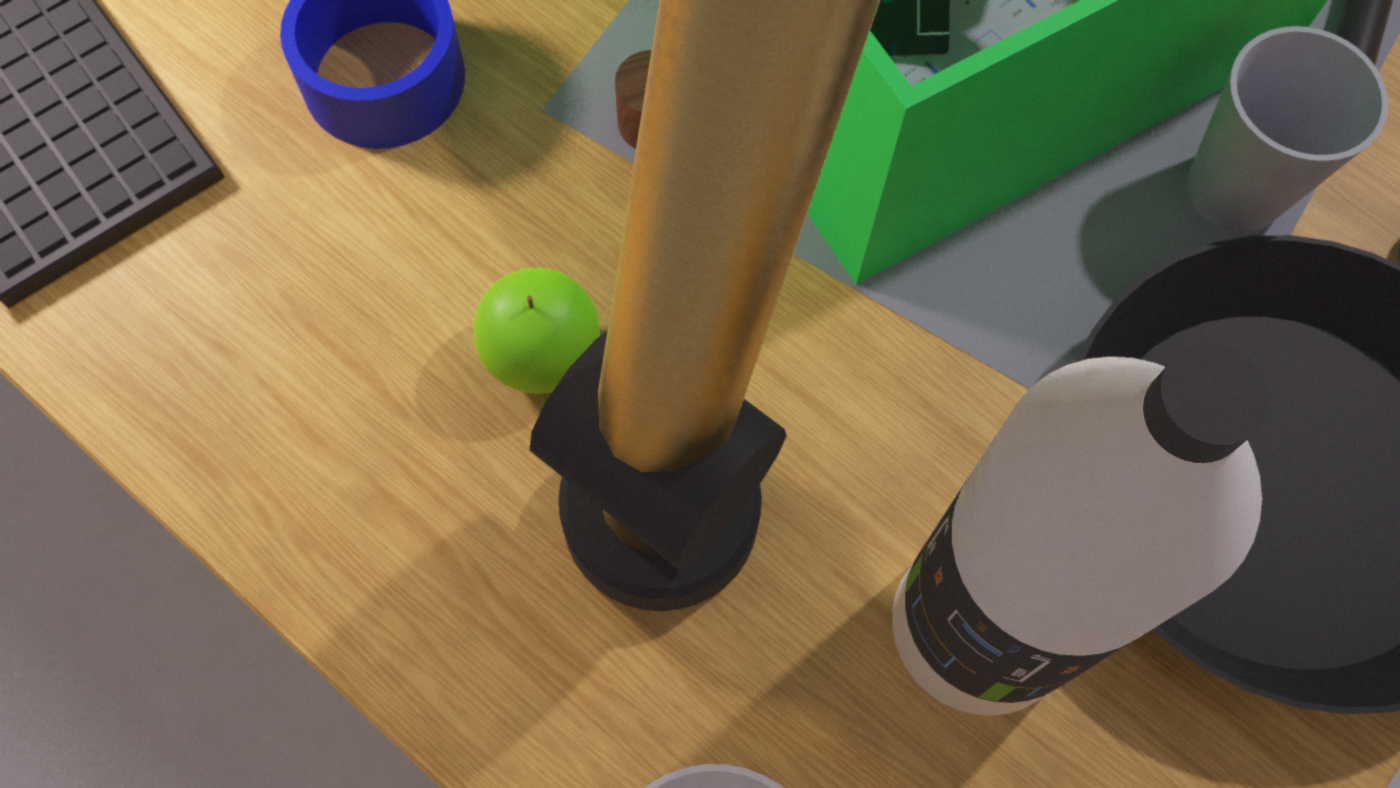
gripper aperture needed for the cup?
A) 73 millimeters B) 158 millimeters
A) 73 millimeters
